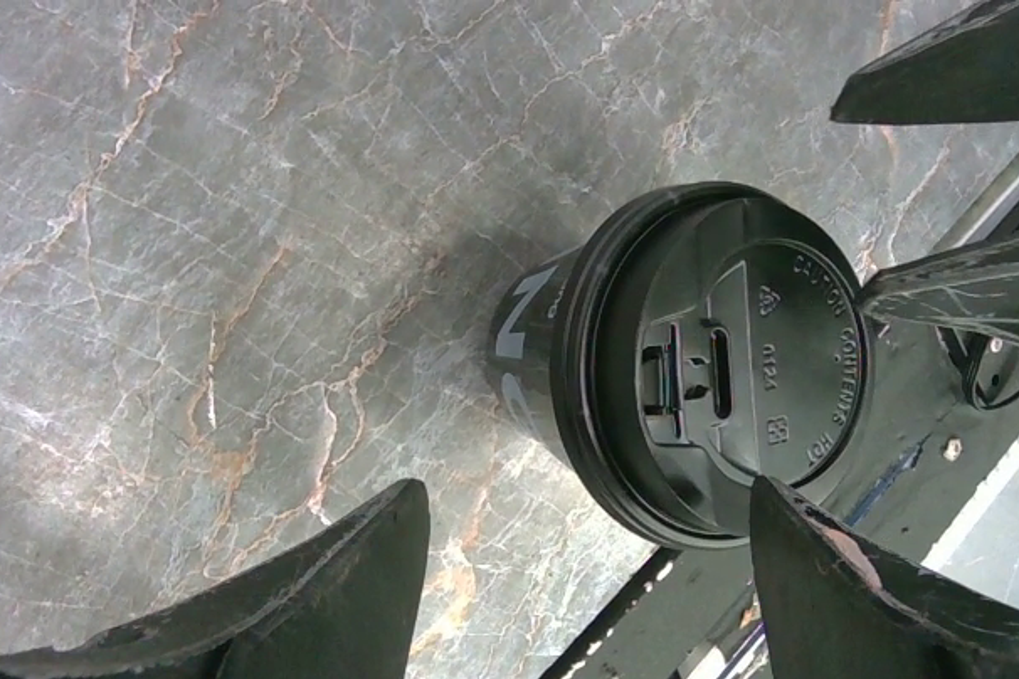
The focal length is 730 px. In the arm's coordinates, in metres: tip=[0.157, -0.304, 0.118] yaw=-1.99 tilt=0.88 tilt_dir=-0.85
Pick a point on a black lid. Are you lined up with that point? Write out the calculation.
Black lid: at (728, 373)
Where the gripper would land if lowered vertically: (443, 432)
Offset right in the picture ≈ 0.038 m
Offset up in the picture ≈ 0.023 m
Picture right, in the arm's axes = (cos(yaw), sin(yaw)) = (cos(-1.99), sin(-1.99)) = (-0.407, -0.913)
Picture up, in the arm's axes = (-sin(yaw), cos(yaw)) = (0.913, -0.407)
Move = offset right * picture right + offset up * picture up = 0.038 * (-0.407, -0.913) + 0.023 * (0.913, -0.407) = (0.006, -0.044) m
Target = tip + move = (0.157, -0.304) + (0.006, -0.044) = (0.163, -0.348) m
Length of the move = sqrt(0.006^2 + (-0.044)^2) = 0.044 m
Lined up (within 0.02 m)? 0.044 >= 0.02, so no
